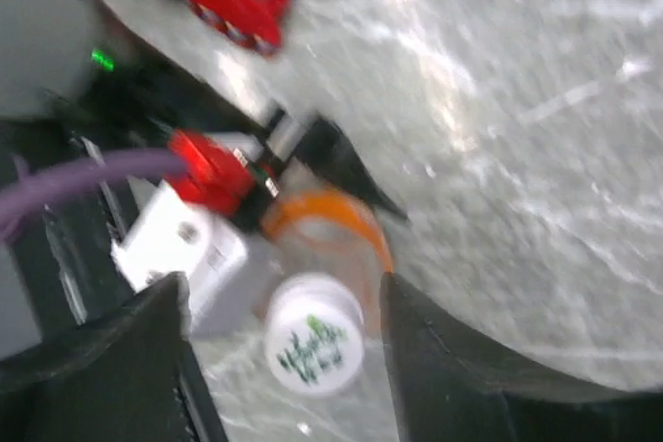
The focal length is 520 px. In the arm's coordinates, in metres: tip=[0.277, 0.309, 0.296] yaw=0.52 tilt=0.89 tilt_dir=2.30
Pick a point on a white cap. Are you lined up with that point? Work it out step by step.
White cap: pixel (315, 317)
Going straight down, the gripper lands at: (298, 279)
Gap right in the image ≈ 0.010 m
Gap up in the image ≈ -0.008 m
Image right, in the arm's axes = (cos(yaw), sin(yaw)) = (cos(0.52), sin(0.52)) = (0.868, 0.497)
Image up, in the arm's axes = (-sin(yaw), cos(yaw)) = (-0.497, 0.868)
Move = gap right * image right + gap up * image up = 0.010 * (0.868, 0.497) + (-0.008) * (-0.497, 0.868) = (0.013, -0.002) m
Goal = tip + move = (0.277, 0.309) + (0.013, -0.002) = (0.290, 0.307) m
Length of the move = sqrt(0.013^2 + (-0.002)^2) = 0.013 m
Lined up (within 0.02 m)? 0.013 < 0.02, so yes
